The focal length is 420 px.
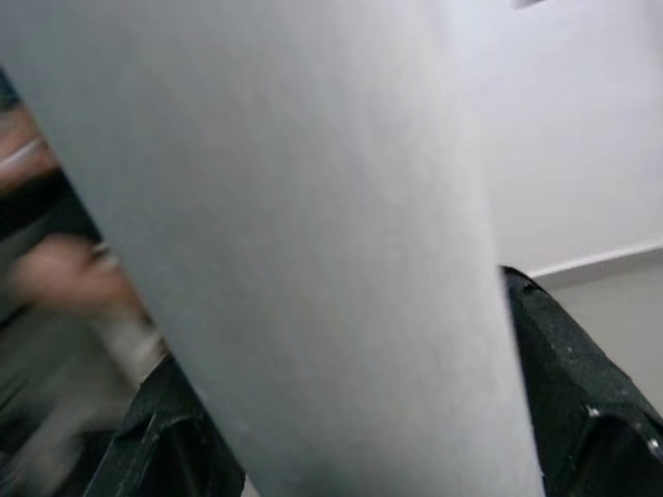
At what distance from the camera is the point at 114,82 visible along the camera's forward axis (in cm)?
4.4

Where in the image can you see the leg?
(310, 260)

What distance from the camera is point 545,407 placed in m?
0.064

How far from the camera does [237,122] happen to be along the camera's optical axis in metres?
0.043

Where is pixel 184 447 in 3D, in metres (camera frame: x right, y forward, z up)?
(-0.021, 0.062, -0.031)

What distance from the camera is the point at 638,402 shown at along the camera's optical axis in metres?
0.057

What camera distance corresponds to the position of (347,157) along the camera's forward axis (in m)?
0.045

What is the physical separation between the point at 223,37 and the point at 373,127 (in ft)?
0.058

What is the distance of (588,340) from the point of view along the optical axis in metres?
0.066

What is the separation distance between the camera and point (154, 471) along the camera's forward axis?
2.28 inches

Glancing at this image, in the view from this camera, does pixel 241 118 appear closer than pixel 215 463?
Yes

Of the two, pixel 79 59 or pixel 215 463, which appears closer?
pixel 79 59

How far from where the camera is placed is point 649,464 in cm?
6.5

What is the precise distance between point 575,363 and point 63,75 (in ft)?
0.252

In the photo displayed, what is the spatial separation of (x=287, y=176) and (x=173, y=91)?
15 millimetres

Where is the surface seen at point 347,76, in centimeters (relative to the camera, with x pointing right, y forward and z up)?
(0.2, 4.4, 1.7)
